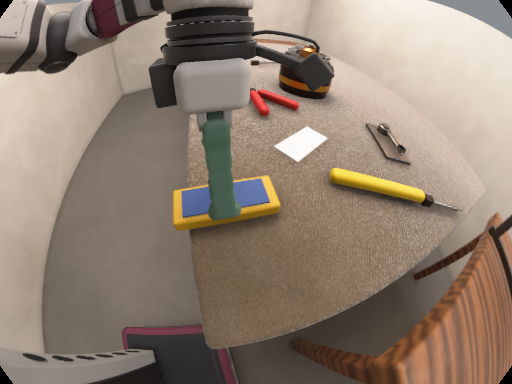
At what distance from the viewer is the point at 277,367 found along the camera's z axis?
0.600 meters

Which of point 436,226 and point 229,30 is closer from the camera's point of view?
point 229,30

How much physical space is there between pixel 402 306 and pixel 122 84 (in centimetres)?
424.7

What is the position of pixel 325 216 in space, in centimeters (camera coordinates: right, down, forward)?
(10.8, 3.8, 27.5)

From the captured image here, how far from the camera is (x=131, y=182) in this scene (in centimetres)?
120.3

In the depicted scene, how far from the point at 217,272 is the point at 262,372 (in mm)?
835

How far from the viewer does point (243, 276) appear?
0.213 meters

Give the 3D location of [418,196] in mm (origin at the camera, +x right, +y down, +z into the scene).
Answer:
(339, 9, 285)

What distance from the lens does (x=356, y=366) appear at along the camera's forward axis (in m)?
0.227

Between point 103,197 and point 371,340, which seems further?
point 103,197

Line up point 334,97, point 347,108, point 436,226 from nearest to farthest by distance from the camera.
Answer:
point 436,226 < point 347,108 < point 334,97

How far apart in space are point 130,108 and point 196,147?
248.8cm

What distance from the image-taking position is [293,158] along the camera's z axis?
1.136 feet

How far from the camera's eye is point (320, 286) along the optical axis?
0.684 ft

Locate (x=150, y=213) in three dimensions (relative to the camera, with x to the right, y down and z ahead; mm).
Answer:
(-679, 138, 1064)

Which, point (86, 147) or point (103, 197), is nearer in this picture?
point (103, 197)

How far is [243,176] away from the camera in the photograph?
313 millimetres

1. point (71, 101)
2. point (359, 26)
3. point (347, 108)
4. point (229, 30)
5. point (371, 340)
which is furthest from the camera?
point (359, 26)

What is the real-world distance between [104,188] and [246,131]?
1.407 meters

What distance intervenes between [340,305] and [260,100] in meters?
0.474

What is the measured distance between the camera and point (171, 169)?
51.49 inches

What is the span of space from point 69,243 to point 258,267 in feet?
4.920

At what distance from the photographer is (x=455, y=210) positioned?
11.27 inches
